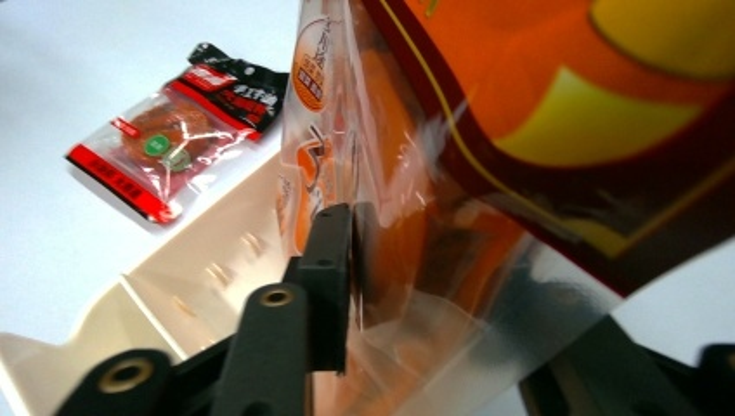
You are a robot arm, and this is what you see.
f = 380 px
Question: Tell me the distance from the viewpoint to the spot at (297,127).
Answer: 6.3 inches

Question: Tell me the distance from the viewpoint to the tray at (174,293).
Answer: 7.3 inches

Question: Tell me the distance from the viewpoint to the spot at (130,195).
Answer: 10.0 inches

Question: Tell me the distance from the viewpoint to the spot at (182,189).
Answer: 10.3 inches

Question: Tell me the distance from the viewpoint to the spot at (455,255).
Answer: 2.3 inches

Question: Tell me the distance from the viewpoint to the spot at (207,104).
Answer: 11.6 inches

